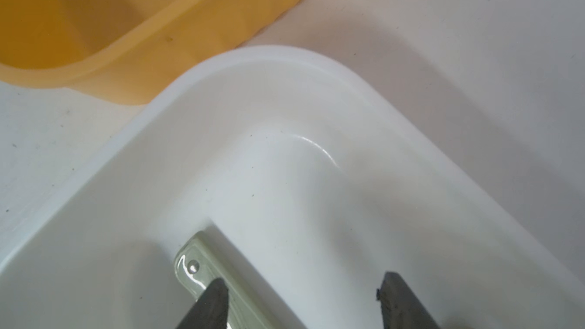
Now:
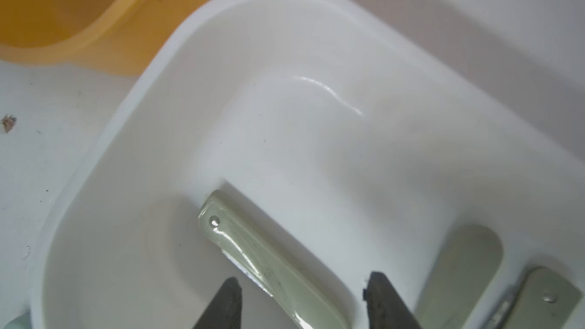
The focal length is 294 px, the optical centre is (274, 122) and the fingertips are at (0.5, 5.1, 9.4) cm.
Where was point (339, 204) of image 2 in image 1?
[328, 269]
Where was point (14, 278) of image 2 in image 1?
out of view
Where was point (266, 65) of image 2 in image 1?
[267, 116]
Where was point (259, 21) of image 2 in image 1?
[266, 79]
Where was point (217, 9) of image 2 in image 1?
[228, 63]
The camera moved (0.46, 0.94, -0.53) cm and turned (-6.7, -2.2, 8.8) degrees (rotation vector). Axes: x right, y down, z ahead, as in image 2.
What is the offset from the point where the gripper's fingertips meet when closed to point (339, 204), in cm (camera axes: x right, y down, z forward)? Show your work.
Match in image 1: (328, 269)
Lens distortion: small, but non-square pixels can throw off triangulation
Depth ~ 16.0 cm
Right of the camera ~ 3.6 cm
Down from the camera ~ 4.2 cm
From the fingertips = (right, down, depth) - fingertips = (3.6, 4.2, 16.0) - (0.5, 5.1, 9.4) = (3.1, -0.9, 6.6) cm
Between the fingers? no
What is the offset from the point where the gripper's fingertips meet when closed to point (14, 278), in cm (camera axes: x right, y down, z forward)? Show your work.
Match in image 1: out of view, so can't triangulate
Depth ~ 18.0 cm
Right of the camera ~ -16.0 cm
Down from the camera ~ 8.9 cm
From the fingertips = (right, down, depth) - fingertips = (-16.0, 8.9, 18.0) - (0.5, 5.1, 9.4) = (-16.5, 3.8, 8.6) cm
Between the fingers? no
